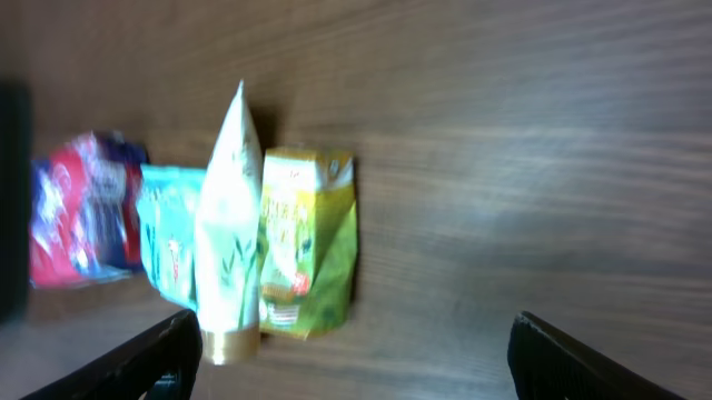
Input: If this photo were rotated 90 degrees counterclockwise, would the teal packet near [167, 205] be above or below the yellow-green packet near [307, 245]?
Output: Below.
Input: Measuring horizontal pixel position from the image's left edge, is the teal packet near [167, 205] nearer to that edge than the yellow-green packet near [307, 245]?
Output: Yes.
